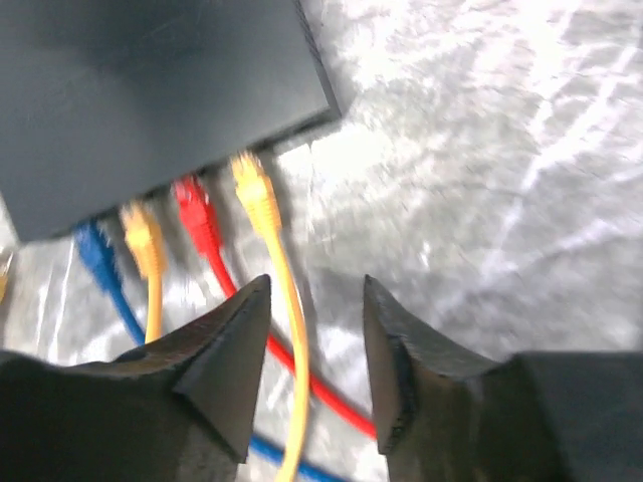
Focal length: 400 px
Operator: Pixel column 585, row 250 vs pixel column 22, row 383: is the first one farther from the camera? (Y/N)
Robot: Y
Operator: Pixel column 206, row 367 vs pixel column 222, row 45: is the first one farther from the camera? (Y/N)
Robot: N
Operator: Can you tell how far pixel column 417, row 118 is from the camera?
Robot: 0.161 metres
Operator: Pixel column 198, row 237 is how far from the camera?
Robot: 0.172 metres
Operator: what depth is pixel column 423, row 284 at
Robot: 0.170 metres
